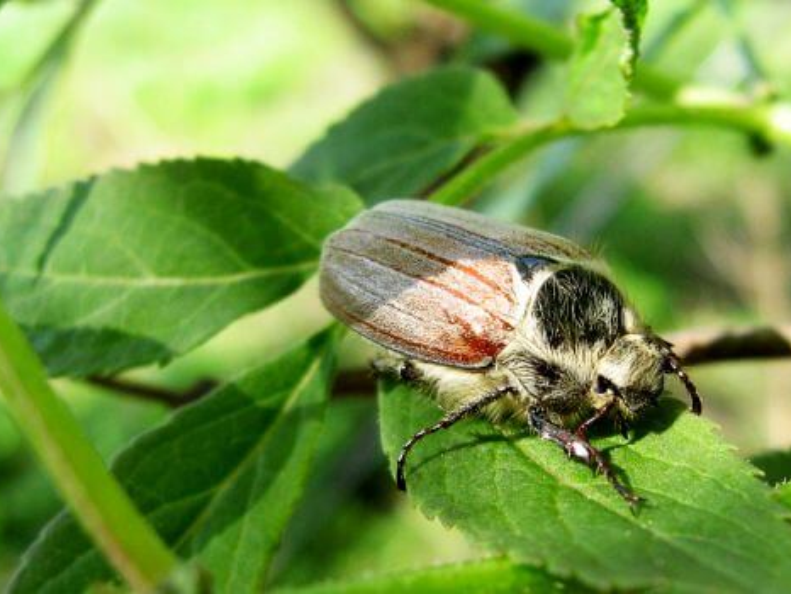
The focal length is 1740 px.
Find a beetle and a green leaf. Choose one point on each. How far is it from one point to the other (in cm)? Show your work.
Beetle: pixel (496, 323), depth ≈ 11.4 cm
Green leaf: pixel (409, 134), depth ≈ 11.7 cm
Offset across the image ≈ 1.4 cm
Depth offset = 11.7 − 11.4 = 0.3 cm
Straight-line distance = √(offset across the image² + depth offset²) = √(1.4² + 0.3²) = 1.4 cm
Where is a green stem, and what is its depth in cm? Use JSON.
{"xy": [496, 163], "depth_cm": 11.0}
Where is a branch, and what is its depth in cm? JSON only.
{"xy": [153, 389], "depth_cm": 12.7}
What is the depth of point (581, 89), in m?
0.107
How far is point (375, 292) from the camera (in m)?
0.111
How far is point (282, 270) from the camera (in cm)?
10.7
